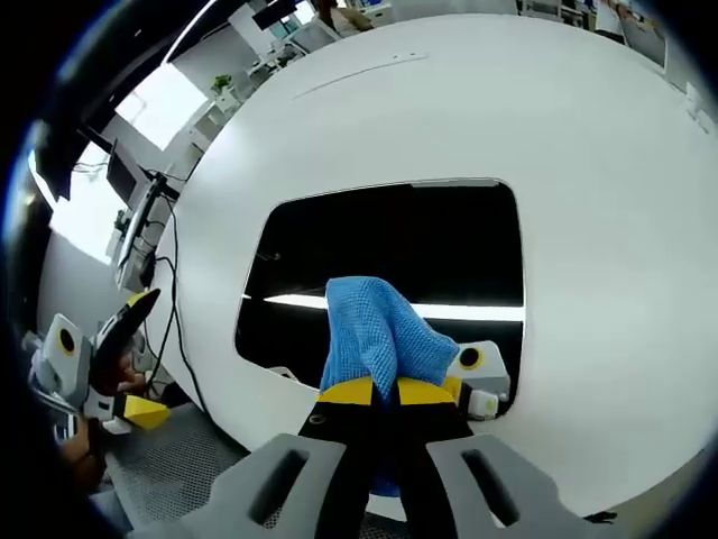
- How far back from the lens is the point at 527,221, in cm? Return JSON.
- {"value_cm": 12.8}
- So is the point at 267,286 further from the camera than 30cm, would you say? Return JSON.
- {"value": false}
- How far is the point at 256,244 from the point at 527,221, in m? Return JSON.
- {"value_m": 0.246}
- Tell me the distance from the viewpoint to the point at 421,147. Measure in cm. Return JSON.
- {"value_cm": 18.6}
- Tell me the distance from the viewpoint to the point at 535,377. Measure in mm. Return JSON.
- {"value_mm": 98}
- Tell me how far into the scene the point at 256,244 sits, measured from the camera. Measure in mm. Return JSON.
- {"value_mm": 228}
